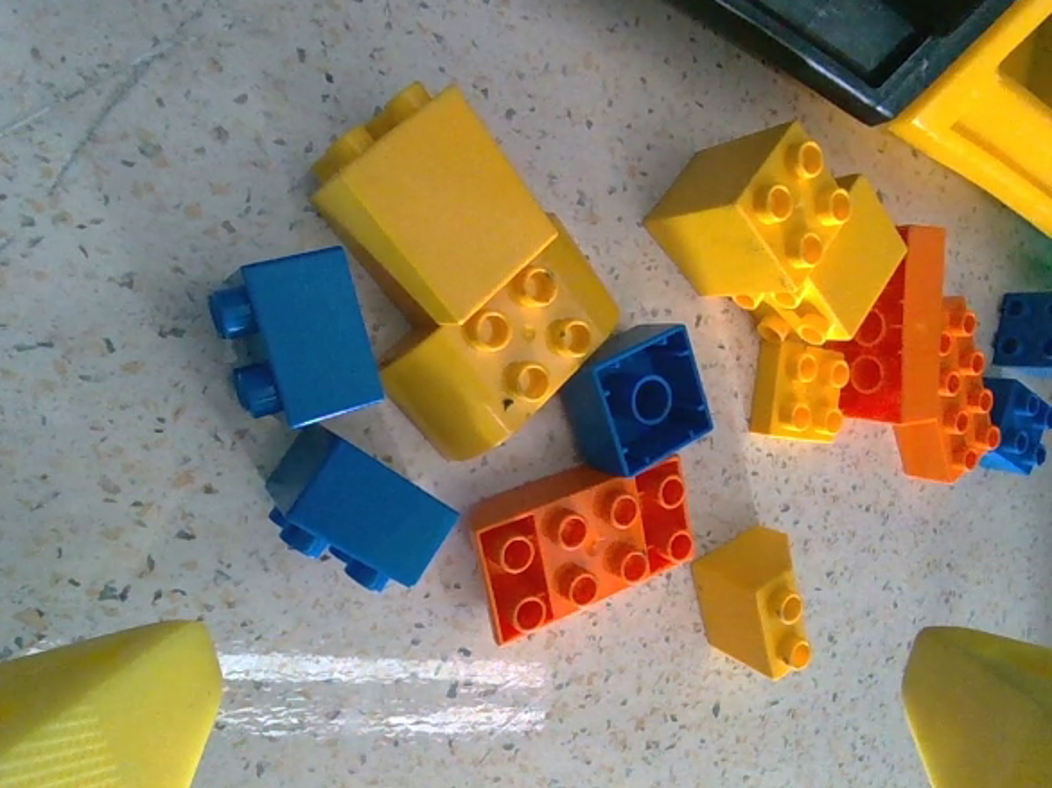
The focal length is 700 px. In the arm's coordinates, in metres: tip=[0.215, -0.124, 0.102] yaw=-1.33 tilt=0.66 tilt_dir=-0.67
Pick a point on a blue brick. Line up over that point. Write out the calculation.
Blue brick: at (343, 507)
Where the gripper would land: (406, 546)
Offset right in the picture ~ -0.013 m
Offset up in the picture ~ 0.009 m
Picture right, in the arm's axes = (cos(yaw), sin(yaw)) = (cos(-1.33), sin(-1.33)) = (0.238, -0.971)
Picture up, in the arm's axes = (-sin(yaw), cos(yaw)) = (0.971, 0.238)
Move = offset right * picture right + offset up * picture up = -0.013 * (0.238, -0.971) + 0.009 * (0.971, 0.238) = (0.006, 0.015) m
New position = tip + move = (0.215, -0.124) + (0.006, 0.015) = (0.221, -0.109) m
Length of the move = sqrt(0.006**2 + 0.015**2) = 0.016 m
Lined up already (within 0.02 m)? 0.016 < 0.02, so yes
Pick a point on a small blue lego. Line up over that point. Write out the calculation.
Small blue lego: at (634, 399)
Where the gripper would land: (406, 546)
Offset right in the picture ~ 0.069 m
Offset up in the picture ~ 0.026 m
Picture right, in the arm's axes = (cos(yaw), sin(yaw)) = (cos(-1.33), sin(-1.33)) = (0.238, -0.971)
Picture up, in the arm's axes = (-sin(yaw), cos(yaw)) = (0.971, 0.238)
Move = offset right * picture right + offset up * picture up = 0.069 * (0.238, -0.971) + 0.026 * (0.971, 0.238) = (0.042, -0.061) m
New position = tip + move = (0.215, -0.124) + (0.042, -0.061) = (0.257, -0.185) m
Length of the move = sqrt(0.042**2 + (-0.061)**2) = 0.074 m
Lined up already (within 0.02 m)? 0.074 >= 0.02, so no
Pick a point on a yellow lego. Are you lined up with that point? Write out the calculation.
Yellow lego: at (751, 602)
Where the gripper would land: (406, 546)
Offset right in the picture ~ 0.105 m
Offset up in the picture ~ -0.034 m
Picture right, in the arm's axes = (cos(yaw), sin(yaw)) = (cos(-1.33), sin(-1.33)) = (0.238, -0.971)
Picture up, in the arm's axes = (-sin(yaw), cos(yaw)) = (0.971, 0.238)
Move = offset right * picture right + offset up * picture up = 0.105 * (0.238, -0.971) + (-0.034) * (0.971, 0.238) = (-0.008, -0.110) m
New position = tip + move = (0.215, -0.124) + (-0.008, -0.110) = (0.207, -0.234) m
Length of the move = sqrt((-0.008)**2 + (-0.110)**2) = 0.110 m
Lined up (within 0.02 m)? 0.110 >= 0.02, so no
